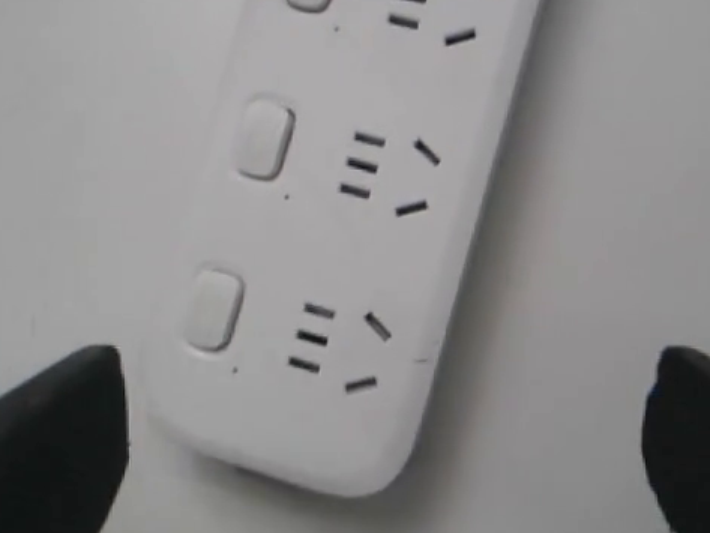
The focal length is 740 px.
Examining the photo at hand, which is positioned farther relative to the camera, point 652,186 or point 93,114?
point 93,114

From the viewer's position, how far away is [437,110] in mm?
169

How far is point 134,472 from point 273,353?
6.5cm

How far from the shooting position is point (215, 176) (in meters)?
0.177

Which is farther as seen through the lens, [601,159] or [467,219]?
[601,159]

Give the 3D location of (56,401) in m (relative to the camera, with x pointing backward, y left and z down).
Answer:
(-0.095, 0.037, 0.017)

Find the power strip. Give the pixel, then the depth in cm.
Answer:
[342,176], 17.2 cm

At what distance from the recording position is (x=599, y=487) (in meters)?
0.188

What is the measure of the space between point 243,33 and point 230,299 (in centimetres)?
6.5

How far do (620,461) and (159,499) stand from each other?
0.398ft

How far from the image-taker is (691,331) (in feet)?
0.613

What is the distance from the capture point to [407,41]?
17.1 cm

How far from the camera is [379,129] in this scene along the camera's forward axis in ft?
0.562

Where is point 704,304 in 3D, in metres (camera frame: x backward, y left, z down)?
(-0.187, -0.089, 0.010)

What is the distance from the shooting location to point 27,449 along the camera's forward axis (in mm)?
87

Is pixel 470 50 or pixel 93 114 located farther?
pixel 93 114

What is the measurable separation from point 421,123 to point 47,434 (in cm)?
10.8

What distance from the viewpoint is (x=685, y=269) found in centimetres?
18.8
